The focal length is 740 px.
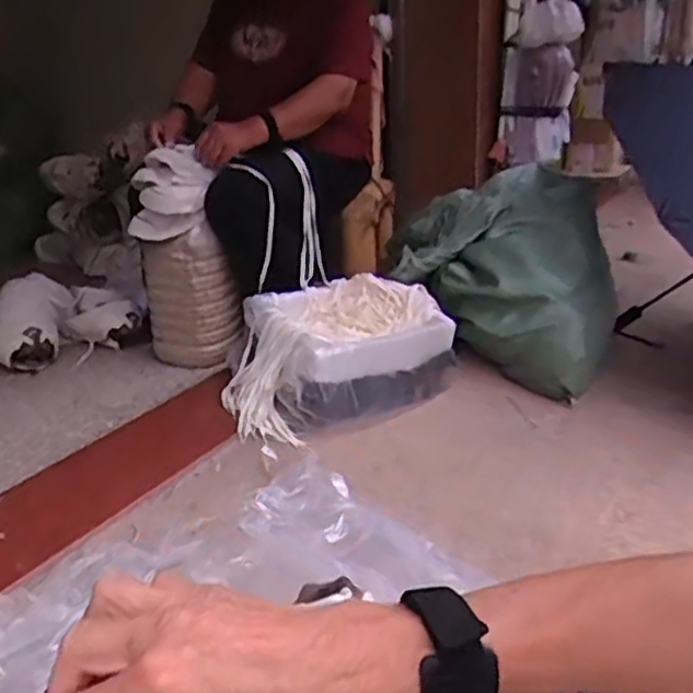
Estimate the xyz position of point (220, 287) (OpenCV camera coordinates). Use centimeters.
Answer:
(-25.0, -11.7, 147.4)

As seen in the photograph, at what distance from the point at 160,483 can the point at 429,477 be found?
481mm

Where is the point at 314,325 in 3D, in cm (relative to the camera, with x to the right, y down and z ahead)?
(-6.0, -3.9, 139.7)

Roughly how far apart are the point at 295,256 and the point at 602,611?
1.217m

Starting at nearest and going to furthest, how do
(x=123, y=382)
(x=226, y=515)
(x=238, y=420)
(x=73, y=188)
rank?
(x=226, y=515), (x=238, y=420), (x=123, y=382), (x=73, y=188)

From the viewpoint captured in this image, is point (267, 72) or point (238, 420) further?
point (267, 72)

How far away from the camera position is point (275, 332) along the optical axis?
1.359 meters

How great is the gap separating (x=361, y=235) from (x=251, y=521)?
0.758 metres

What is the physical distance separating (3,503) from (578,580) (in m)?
1.017

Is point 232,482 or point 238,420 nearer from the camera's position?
point 232,482

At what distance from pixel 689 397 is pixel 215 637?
147.8 centimetres

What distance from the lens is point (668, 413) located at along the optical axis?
1489 mm

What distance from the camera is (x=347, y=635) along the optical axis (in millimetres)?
329

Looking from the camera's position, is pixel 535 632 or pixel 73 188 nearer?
pixel 535 632

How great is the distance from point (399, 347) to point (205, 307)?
0.402 meters

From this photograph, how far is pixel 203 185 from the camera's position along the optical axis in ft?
4.644

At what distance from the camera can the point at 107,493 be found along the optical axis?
1.154m

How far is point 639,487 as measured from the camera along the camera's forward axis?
4.268 ft

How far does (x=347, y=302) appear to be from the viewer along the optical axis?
1.467 meters

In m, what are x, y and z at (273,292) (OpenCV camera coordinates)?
(-0.144, -0.105, 1.460)

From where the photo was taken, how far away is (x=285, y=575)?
3.389ft

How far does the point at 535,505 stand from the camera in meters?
1.320

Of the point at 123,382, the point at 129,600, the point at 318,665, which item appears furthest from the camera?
the point at 123,382
